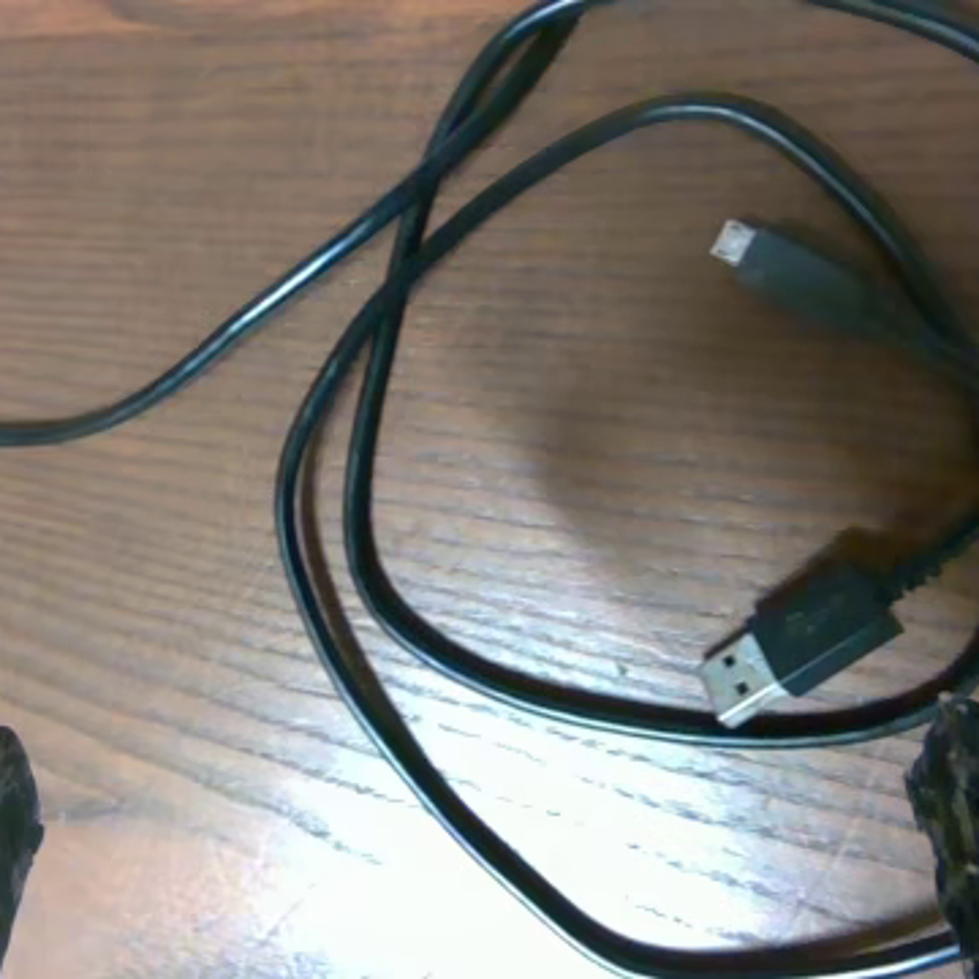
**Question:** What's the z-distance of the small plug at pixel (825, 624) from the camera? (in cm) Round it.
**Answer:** Estimated at 14 centimeters.

